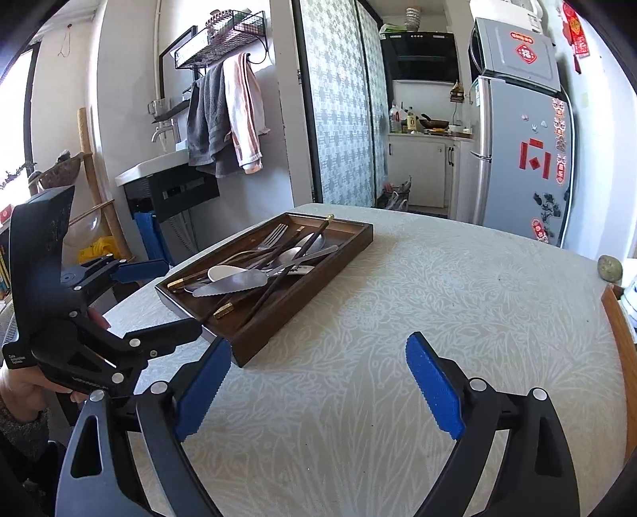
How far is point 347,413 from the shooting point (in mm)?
150

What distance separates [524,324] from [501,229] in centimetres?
74.1

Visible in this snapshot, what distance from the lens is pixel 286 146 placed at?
2.410ft

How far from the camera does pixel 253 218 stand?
3.199 feet

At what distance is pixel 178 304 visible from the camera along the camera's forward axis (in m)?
0.232

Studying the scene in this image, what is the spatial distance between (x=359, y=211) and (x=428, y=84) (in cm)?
233.2

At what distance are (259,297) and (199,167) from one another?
79.1cm

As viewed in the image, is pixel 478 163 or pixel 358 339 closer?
pixel 358 339

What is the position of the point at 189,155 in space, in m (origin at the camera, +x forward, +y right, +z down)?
(0.745, -0.476, -0.419)

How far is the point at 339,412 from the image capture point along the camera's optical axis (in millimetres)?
151

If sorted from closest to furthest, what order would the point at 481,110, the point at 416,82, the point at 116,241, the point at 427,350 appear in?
the point at 427,350, the point at 481,110, the point at 116,241, the point at 416,82

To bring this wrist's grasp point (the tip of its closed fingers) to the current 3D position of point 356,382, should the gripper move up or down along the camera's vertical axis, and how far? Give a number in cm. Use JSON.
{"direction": "down", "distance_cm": 5.1}

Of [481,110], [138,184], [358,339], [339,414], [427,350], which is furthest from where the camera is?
[138,184]

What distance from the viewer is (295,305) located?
0.799ft

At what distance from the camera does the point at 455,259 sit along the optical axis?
30.9 cm

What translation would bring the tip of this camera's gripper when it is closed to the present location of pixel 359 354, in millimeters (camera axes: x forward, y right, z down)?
(66, 34, 36)

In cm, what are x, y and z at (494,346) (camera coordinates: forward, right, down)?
(17.3, 16.2, 7.2)

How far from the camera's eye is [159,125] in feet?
2.770

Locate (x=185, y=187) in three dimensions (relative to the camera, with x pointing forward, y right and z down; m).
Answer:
(0.882, -0.556, -0.341)

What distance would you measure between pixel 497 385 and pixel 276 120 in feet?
2.782

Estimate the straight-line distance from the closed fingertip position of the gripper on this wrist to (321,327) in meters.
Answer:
0.102

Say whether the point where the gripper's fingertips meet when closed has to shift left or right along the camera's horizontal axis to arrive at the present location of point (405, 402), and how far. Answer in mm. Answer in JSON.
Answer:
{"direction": "right", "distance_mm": 62}

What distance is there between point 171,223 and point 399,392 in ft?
3.873

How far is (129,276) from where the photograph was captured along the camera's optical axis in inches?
6.97

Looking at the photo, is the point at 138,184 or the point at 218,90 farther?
the point at 138,184

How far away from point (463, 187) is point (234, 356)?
50.79 inches

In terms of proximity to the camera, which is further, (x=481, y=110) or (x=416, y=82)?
(x=416, y=82)
